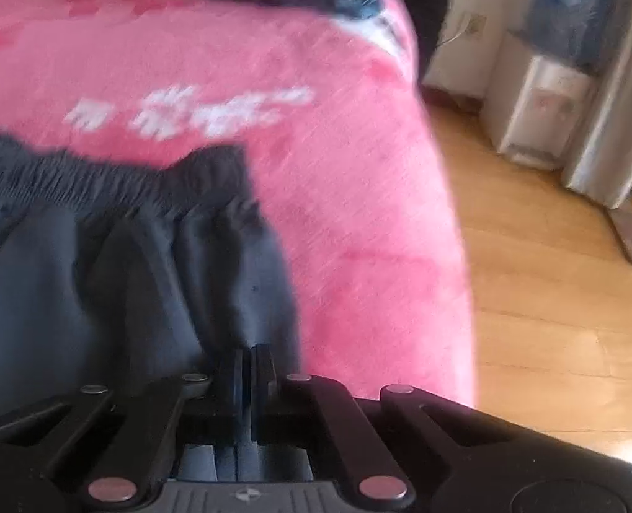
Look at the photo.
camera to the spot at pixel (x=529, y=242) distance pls 1.08 metres
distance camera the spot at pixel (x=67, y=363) 0.14 metres
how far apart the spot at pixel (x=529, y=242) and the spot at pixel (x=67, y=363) 1.13 metres
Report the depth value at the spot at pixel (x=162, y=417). 0.07 metres
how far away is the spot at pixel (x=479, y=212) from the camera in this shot 1.13 metres
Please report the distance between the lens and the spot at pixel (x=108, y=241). 0.18 metres
